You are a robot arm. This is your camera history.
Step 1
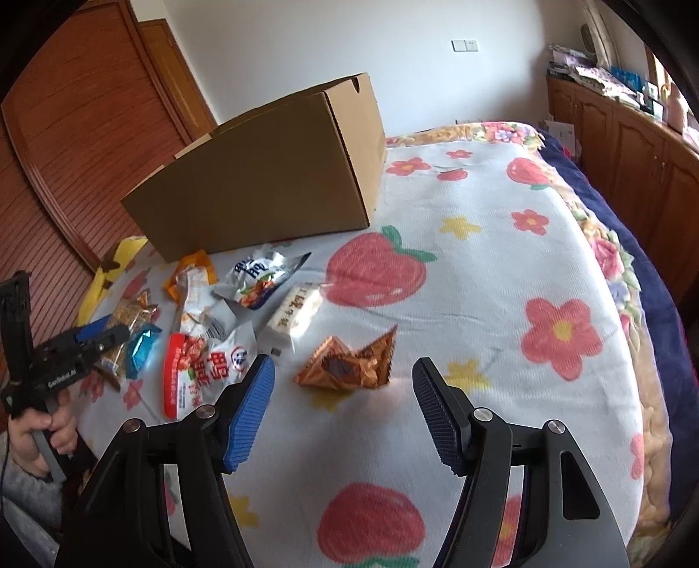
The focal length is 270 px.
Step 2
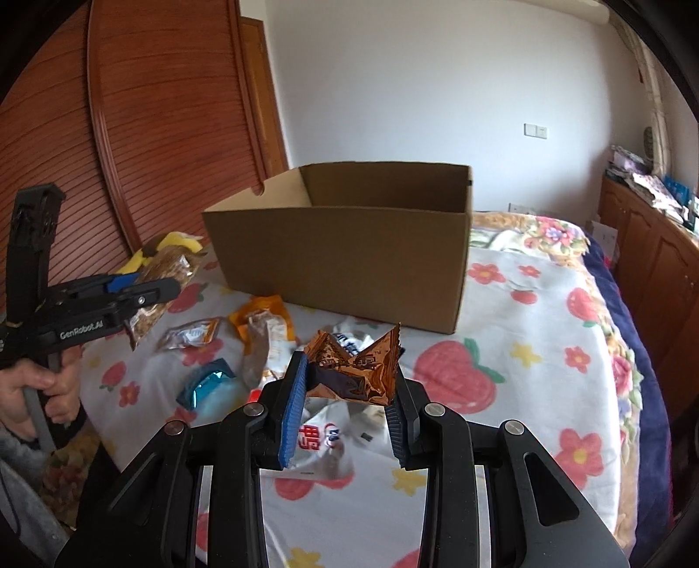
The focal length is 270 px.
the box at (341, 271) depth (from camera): 25.8 cm.
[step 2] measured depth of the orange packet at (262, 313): 28.4 cm.
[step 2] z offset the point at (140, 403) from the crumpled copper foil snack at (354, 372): 11.0 cm.
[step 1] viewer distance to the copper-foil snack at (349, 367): 12.2 cm.
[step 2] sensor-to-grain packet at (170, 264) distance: 20.1 cm.
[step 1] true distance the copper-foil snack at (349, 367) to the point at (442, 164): 26.9 cm.
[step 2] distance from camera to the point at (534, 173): 139.4 cm.
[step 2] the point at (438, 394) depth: 19.7 cm.
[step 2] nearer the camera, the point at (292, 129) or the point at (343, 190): The point at (343, 190).
